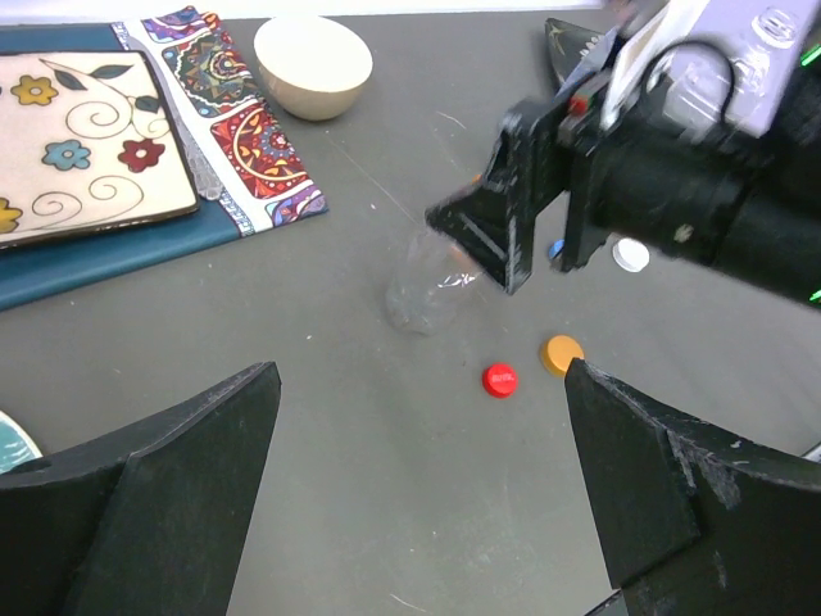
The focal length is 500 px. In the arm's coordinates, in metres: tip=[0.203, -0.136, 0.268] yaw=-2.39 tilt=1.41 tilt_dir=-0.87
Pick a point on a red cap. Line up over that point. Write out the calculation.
Red cap: pixel (500, 379)
Spot straight below the gripper: (329, 509)
Offset right in the image ~ 0.139 m
Offset up in the image ~ 0.112 m
Image right, in the arm's axes = (cos(yaw), sin(yaw)) = (cos(-2.39), sin(-2.39)) = (-0.731, -0.683)
Image up, in the arm's axes = (-sin(yaw), cos(yaw)) = (0.683, -0.731)
Move = offset right * image right + offset up * image up = 0.139 * (-0.731, -0.683) + 0.112 * (0.683, -0.731) = (-0.025, -0.177) m
New position = tip + move = (0.203, -0.136) + (-0.025, -0.177) = (0.178, -0.313) m
Distance to move = sqrt((-0.025)**2 + (-0.177)**2) = 0.179 m
Already lined up (within 0.02 m)? 0.179 >= 0.02, so no
